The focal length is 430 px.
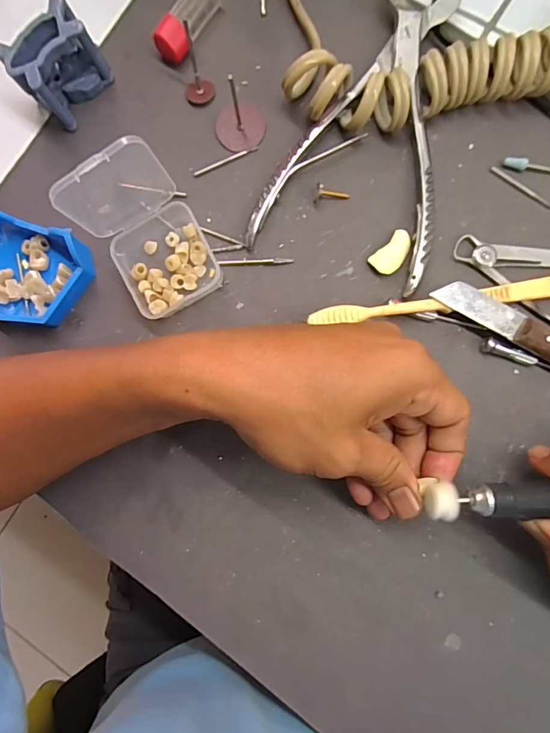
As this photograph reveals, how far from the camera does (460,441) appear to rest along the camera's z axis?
0.228 metres

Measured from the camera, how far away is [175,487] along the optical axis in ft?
0.877

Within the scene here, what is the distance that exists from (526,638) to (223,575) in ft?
0.587

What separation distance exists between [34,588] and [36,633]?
0.401 feet

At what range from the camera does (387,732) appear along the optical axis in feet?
0.810

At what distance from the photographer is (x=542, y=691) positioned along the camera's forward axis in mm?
242

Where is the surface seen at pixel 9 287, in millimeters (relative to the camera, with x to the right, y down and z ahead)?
(-172, -50, 279)

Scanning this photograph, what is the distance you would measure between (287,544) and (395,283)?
0.172m

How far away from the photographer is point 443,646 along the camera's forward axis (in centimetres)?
24.7

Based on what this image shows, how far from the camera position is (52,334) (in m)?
0.283

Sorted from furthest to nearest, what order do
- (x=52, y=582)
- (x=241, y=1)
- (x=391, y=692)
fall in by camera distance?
(x=52, y=582)
(x=241, y=1)
(x=391, y=692)

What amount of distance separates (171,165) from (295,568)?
265 millimetres

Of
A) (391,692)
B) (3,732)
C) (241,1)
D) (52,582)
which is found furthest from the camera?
(52,582)

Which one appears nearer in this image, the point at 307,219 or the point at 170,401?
the point at 170,401

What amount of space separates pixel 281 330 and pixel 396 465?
0.302 feet

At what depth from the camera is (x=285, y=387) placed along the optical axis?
0.186 meters

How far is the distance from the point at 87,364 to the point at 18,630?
1.293 m

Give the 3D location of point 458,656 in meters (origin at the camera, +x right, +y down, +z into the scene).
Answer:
(0.106, 0.167, 0.246)

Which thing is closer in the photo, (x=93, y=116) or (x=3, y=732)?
(x=3, y=732)

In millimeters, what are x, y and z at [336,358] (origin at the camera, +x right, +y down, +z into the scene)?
(27, -3, 192)

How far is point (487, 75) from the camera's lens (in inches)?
9.72

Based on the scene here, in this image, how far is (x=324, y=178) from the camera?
0.907 ft

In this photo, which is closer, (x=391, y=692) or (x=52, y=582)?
(x=391, y=692)
